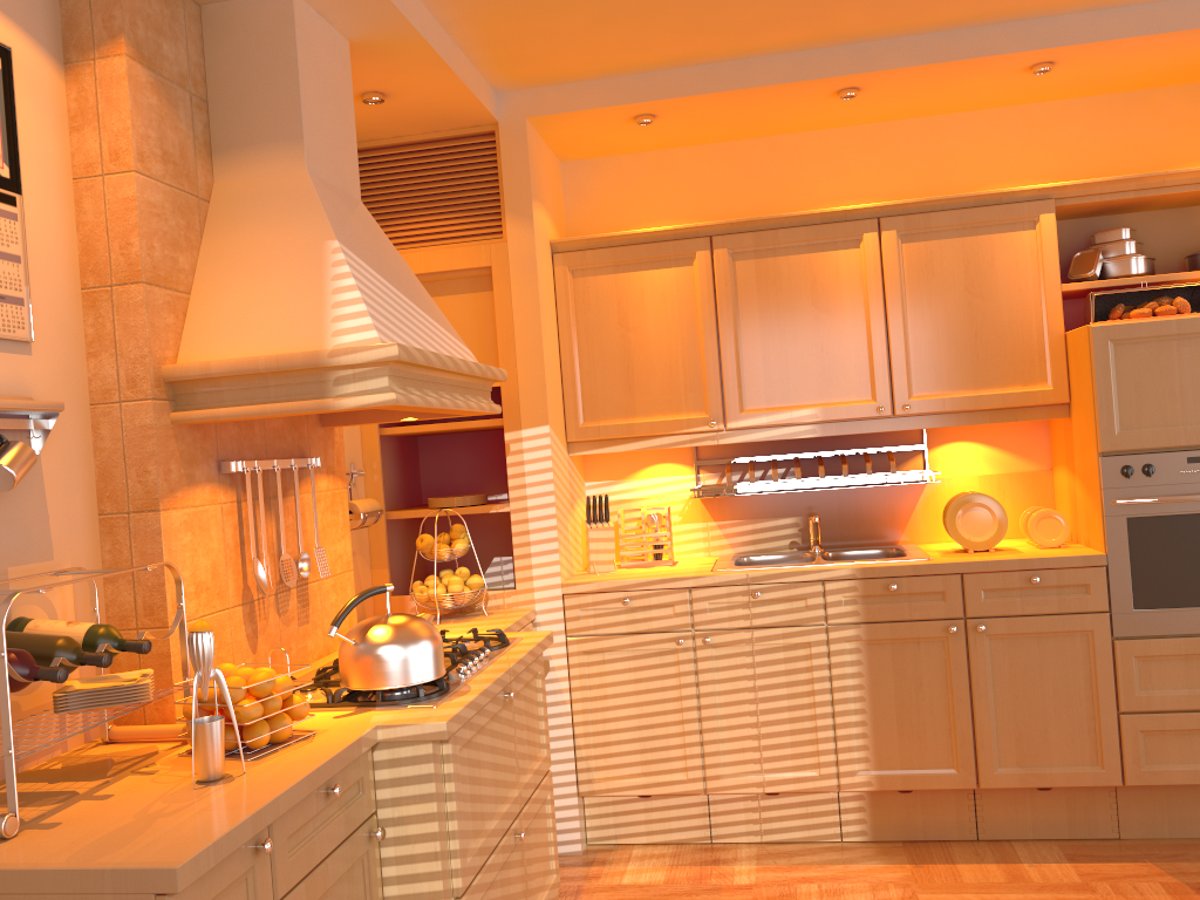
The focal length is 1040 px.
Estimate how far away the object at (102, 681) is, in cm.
202.2
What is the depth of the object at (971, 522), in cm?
364.5
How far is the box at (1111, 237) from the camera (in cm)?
377.1
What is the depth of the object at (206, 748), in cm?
186.9
